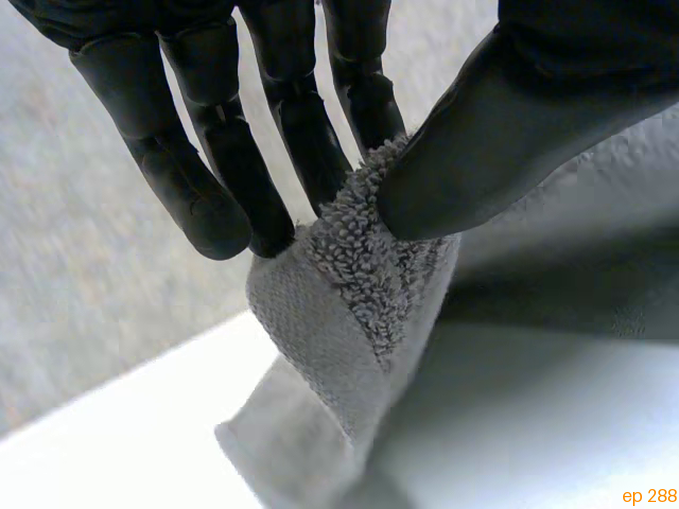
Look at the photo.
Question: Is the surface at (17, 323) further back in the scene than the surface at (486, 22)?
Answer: no

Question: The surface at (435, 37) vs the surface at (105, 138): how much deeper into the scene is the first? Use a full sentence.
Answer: From the camera, the surface at (435, 37) is more distant than the surface at (105, 138) by 18.9 cm.

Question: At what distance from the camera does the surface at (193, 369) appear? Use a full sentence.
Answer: From where the picture was taken, the surface at (193, 369) is about 55.7 cm away.

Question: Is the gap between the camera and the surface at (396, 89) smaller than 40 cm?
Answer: no

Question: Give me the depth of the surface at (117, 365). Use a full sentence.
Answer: The z-distance from the camera to the surface at (117, 365) is 63.8 cm.

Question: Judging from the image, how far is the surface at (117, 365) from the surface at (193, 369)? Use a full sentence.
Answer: A straight line from the surface at (117, 365) to the surface at (193, 369) would be 16.9 cm long.

